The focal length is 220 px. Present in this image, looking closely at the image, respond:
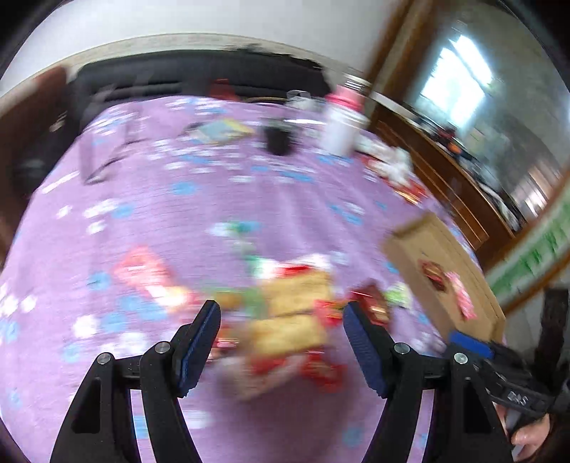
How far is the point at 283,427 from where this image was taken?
13.6 cm

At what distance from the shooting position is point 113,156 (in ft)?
0.861

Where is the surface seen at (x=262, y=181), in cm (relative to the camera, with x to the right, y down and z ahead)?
(-2.8, -9.3, 30.9)

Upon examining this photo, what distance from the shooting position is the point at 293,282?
0.203 m

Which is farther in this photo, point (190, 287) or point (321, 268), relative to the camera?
point (321, 268)

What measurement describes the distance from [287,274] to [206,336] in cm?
12.8

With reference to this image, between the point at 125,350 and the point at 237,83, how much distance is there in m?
1.427

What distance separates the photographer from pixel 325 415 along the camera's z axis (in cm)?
15.0

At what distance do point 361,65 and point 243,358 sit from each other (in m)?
2.112

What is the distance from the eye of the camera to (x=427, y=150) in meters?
0.886

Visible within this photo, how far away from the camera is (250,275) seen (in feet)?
0.718

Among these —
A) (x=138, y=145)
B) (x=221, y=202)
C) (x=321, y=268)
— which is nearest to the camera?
(x=321, y=268)

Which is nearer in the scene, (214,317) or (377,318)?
(214,317)

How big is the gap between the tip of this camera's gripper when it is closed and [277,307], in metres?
0.066

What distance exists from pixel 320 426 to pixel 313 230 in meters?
0.228

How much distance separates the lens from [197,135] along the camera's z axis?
35.3 cm

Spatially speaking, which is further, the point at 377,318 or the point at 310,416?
the point at 377,318

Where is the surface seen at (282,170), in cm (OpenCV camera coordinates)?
(0.1, -12.2, 34.4)

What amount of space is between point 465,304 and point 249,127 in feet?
1.788

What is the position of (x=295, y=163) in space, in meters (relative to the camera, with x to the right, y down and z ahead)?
(0.026, -0.148, 0.375)

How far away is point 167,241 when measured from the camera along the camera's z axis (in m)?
0.212

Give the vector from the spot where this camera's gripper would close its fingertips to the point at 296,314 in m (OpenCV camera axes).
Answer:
(0.014, 0.030, 0.066)

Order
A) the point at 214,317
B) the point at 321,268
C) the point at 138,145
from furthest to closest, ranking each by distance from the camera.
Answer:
the point at 138,145 > the point at 321,268 > the point at 214,317

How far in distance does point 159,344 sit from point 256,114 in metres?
0.552

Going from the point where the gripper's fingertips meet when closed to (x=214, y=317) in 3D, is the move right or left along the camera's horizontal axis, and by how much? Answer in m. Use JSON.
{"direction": "left", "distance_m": 0.032}

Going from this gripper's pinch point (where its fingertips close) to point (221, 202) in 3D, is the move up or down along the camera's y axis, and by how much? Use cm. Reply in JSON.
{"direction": "up", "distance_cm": 8.9}

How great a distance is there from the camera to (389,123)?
1.099m
